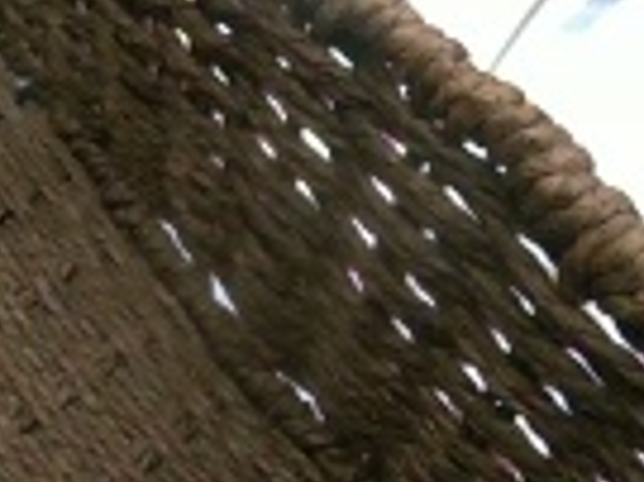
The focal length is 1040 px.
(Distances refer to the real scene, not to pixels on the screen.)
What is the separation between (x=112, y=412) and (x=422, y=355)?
8.3cm

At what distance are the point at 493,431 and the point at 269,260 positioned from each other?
63mm

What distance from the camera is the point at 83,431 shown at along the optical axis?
0.744 feet

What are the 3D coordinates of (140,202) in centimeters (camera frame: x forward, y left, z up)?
(25.4, 4.5, 0.9)

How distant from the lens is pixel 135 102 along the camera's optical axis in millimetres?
227

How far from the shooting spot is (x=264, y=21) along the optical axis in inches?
6.70

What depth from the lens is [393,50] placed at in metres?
0.15

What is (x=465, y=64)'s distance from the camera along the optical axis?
14.4cm

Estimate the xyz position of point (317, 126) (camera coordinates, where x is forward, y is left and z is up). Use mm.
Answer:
(173, 1, 19)

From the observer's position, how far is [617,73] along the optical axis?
12.79 inches

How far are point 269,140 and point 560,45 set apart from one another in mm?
168

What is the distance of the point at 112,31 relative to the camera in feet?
0.72

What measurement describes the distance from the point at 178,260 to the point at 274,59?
0.09m

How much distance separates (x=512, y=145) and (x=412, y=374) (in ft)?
0.21

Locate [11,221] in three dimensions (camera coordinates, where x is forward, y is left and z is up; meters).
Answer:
(0.257, 0.077, 0.005)

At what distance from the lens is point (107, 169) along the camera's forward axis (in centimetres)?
26.0

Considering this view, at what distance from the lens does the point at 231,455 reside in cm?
22.8
